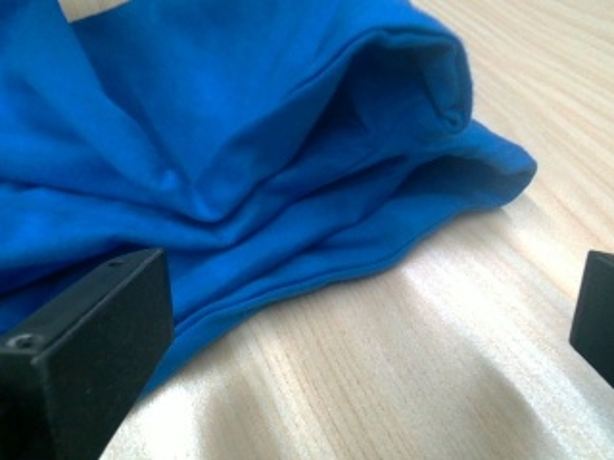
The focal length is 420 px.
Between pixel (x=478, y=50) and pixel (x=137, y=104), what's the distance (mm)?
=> 150 mm
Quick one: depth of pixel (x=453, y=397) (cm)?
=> 10.5 cm
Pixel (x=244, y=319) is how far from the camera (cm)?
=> 11.8 cm
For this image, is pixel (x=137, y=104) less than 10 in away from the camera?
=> Yes
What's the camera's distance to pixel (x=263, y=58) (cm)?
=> 12.9 cm
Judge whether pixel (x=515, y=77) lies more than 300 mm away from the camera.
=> No
